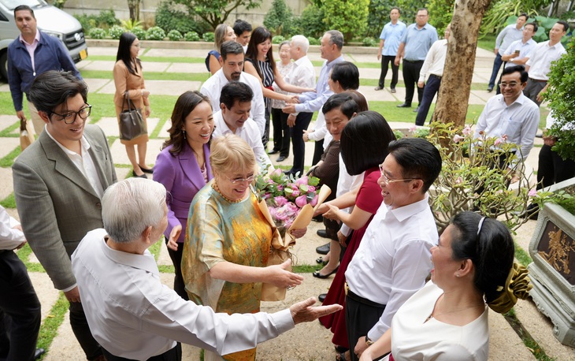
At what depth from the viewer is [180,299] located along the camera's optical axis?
2018mm

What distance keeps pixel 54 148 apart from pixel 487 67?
1500 cm

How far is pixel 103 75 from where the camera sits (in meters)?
11.8

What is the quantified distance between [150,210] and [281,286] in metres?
0.90

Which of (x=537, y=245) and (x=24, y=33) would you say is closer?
(x=537, y=245)

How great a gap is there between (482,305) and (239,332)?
1.11 metres

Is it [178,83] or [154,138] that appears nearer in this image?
[154,138]

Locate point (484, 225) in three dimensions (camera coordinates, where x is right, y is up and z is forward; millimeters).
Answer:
(848, -195, 1904)

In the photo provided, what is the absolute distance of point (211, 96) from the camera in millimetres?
5062

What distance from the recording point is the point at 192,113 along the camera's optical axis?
3.23 metres

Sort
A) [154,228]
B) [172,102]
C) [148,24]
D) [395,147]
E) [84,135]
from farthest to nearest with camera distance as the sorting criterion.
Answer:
[148,24], [172,102], [84,135], [395,147], [154,228]

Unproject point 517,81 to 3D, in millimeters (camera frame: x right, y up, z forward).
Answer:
(2681, 1154, 5176)

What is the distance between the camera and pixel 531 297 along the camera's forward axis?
4344 mm

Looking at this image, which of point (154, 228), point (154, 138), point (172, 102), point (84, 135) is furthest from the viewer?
point (172, 102)

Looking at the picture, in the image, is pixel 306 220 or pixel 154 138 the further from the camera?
pixel 154 138

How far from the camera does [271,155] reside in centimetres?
754

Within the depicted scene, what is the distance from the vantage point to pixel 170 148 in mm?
3230

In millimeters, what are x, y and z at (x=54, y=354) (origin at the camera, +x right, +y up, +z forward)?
(-1851, -1381, 3525)

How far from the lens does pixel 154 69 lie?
12.8m

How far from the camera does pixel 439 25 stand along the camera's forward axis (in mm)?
13898

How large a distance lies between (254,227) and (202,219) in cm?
35

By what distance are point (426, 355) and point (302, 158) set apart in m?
4.78

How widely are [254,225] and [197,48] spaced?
47.5ft
